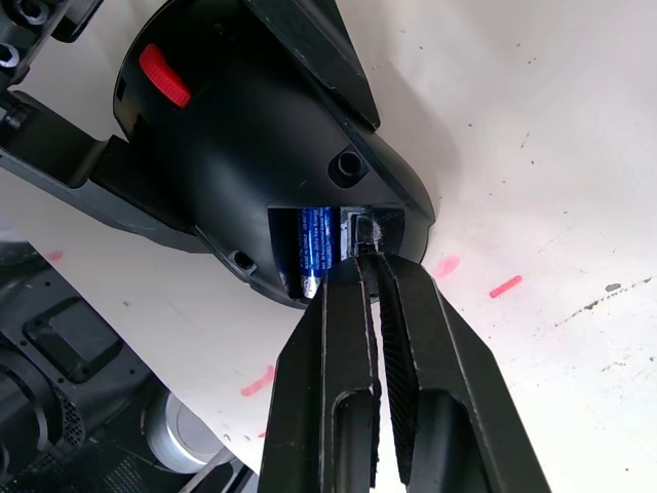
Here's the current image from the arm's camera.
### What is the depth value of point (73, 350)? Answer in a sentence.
Its depth is about 319 millimetres.

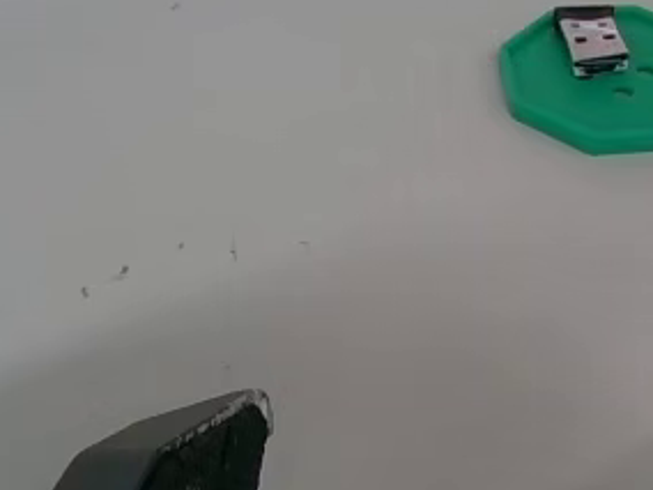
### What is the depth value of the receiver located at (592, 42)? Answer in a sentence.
Its depth is about 190 millimetres.

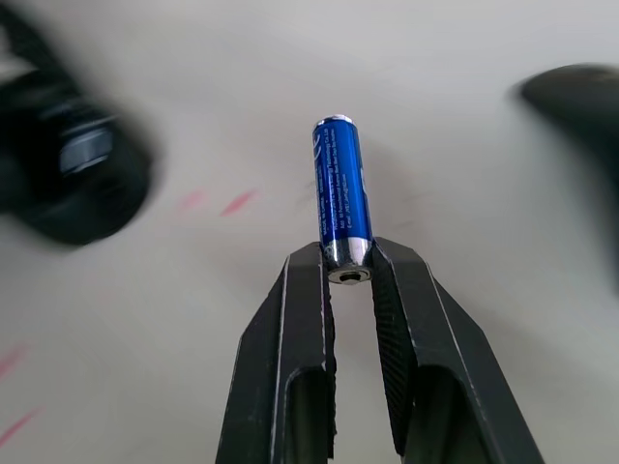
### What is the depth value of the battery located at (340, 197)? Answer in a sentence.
Its depth is about 101 millimetres.

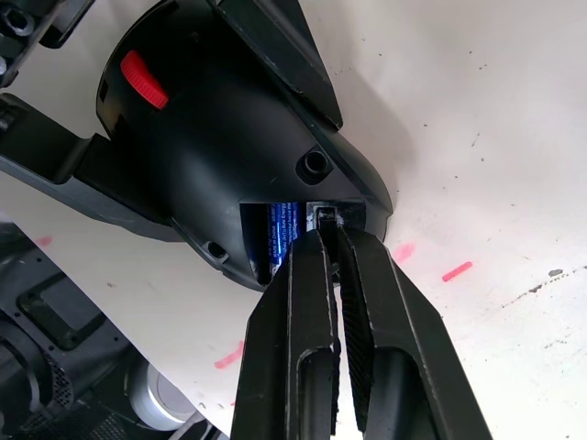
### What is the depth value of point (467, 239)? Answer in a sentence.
Its depth is about 123 millimetres.

